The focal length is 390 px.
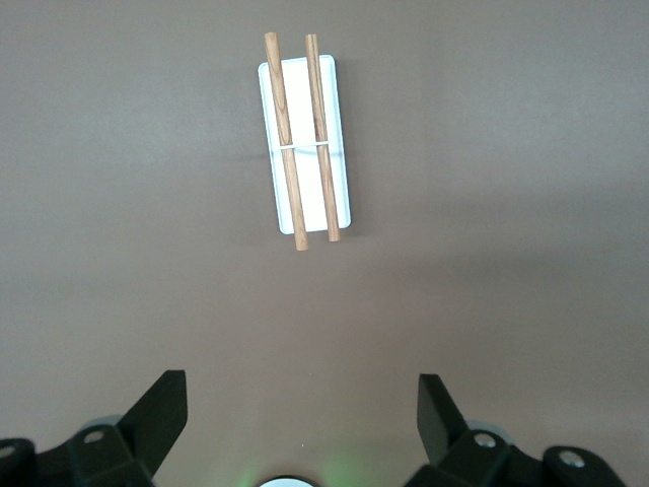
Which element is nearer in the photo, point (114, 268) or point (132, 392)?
point (114, 268)

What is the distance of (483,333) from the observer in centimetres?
62.9

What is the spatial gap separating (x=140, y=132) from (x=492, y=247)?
549mm

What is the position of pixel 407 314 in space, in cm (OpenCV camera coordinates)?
(12.6, 10.5, 62.3)

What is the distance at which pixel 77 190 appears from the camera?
58.3cm

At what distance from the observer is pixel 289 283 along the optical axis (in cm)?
61.3

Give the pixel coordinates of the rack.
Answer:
(303, 143)

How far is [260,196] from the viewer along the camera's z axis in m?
0.58

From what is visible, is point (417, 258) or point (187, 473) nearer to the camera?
point (417, 258)

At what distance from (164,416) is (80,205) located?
1.869 feet

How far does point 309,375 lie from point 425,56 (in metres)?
0.51

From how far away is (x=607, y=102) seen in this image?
55.1cm

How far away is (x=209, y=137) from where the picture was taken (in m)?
0.57

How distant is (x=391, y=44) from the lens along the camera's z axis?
1.763 ft

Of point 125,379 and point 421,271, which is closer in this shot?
point 421,271

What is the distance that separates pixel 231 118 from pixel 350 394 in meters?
0.47

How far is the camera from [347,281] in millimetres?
612

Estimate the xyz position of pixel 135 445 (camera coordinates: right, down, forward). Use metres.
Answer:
(-0.056, 0.058, 0.114)
